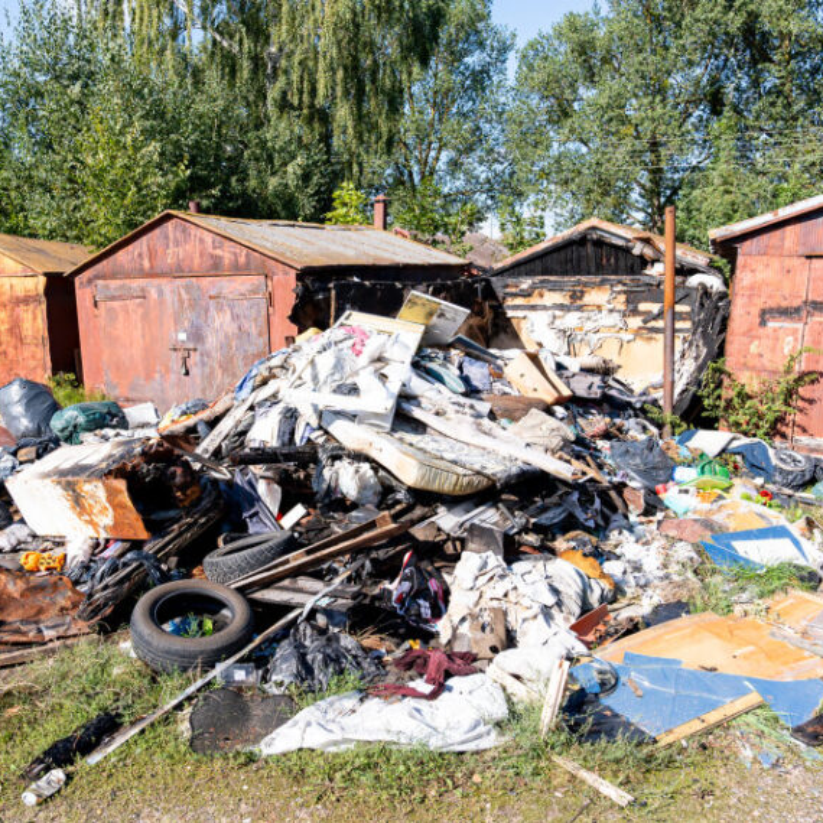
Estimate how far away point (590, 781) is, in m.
3.56
